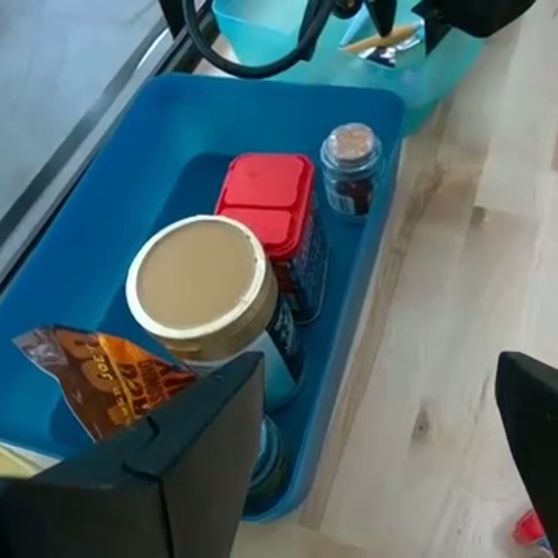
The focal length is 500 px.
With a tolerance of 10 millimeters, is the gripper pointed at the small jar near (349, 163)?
nope
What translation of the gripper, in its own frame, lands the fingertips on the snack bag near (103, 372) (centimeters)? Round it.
11 centimeters left, then 5 centimeters down, then 8 centimeters forward
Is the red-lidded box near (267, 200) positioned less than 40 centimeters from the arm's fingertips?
yep
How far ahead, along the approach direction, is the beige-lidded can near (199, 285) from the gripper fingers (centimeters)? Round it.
approximately 10 centimeters
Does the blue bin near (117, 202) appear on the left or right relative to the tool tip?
left
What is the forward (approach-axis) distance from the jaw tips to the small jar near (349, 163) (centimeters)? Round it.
approximately 21 centimeters
